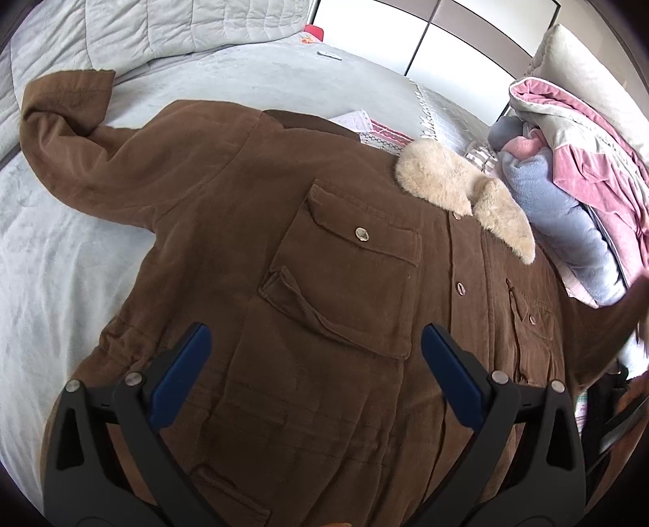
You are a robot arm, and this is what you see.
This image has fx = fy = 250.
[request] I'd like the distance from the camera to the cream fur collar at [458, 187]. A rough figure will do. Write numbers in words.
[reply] Thirty centimetres
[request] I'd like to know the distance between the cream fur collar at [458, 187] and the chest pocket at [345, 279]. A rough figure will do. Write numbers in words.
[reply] Twenty-four centimetres
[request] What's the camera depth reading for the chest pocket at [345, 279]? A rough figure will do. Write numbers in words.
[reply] Eighteen centimetres
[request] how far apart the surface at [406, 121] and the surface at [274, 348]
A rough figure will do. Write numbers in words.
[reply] Fifty-five centimetres
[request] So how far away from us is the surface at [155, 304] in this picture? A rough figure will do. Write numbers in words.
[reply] Thirteen centimetres
